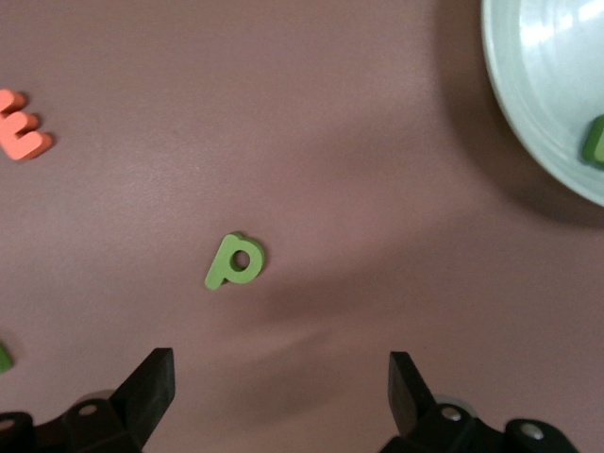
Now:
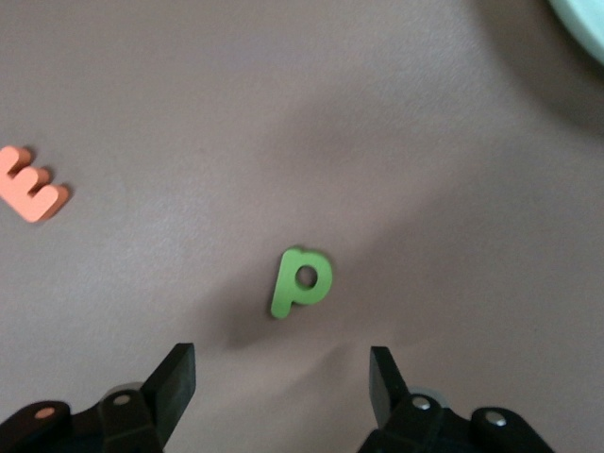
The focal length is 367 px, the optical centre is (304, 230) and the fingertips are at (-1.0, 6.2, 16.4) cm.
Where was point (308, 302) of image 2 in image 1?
[237, 281]
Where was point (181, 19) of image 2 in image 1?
[181, 14]
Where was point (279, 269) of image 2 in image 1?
[219, 248]
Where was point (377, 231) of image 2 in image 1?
[310, 235]
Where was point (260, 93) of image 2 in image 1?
[236, 95]
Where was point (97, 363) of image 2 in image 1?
[49, 293]
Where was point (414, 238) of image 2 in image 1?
[341, 248]
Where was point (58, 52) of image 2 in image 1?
[66, 16]
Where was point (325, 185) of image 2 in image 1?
[274, 186]
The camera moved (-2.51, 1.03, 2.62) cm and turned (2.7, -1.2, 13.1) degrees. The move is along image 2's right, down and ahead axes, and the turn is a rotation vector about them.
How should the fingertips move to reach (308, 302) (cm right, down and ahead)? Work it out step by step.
Match in image 1: (237, 281)
Lens distortion: small
Without the rotation = (237, 281) rotated by (-2.7, 1.2, -13.1) degrees = (260, 312)
Parallax in x = 260 - 308 = -48 px
Pixels from centre = 260 - 304 = -44 px
Depth = (focal length × move right - pixels from centre × move ahead) / parallax = (367 × (-2.51) - (-44) × 2.62) / (-48) = (-921.17 - (-115.28)) / (-48) = -805.89 / (-48) = 16.8 cm
Right of the camera = (x - centre x) × depth / focal length = (308 - 304) × 16.8 / 367 = 0.2 cm
Down from the camera = (y - centre y) × depth / focal length = (302 - 230) × 16.8 / 367 = 3.3 cm
From the fingertips = (right, down, depth) - fingertips = (0.2, 3.3, 16.8) - (-1.0, 6.2, 16.4) = (1.2, -2.9, 0.4) cm
Would closing now pinch that exact spot? no
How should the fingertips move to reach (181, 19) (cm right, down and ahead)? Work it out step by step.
Match in image 1: (181, 14)
Lens distortion: small
Without the rotation = (181, 14) rotated by (-2.7, 1.2, -13.1) degrees = (150, 69)
Parallax in y = 69 - 19 = 50 px
Pixels from centre = 69 - 230 = -161 px
Depth = (focal length × move down - pixels from centre × move ahead) / parallax = (367 × 1.03 - (-161) × 2.62) / 50 = (378.01 - (-421.82)) / 50 = 799.83 / 50 = 16.0 cm
Right of the camera = (x - centre x) × depth / focal length = (181 - 304) × 16.0 / 367 = -5.4 cm
Down from the camera = (y - centre y) × depth / focal length = (19 - 230) × 16.0 / 367 = -9.2 cm
From the fingertips = (right, down, depth) - fingertips = (-5.4, -9.2, 16.0) - (-1.0, 6.2, 16.4) = (-4.4, -15.4, -0.4) cm
Would closing now pinch that exact spot? no
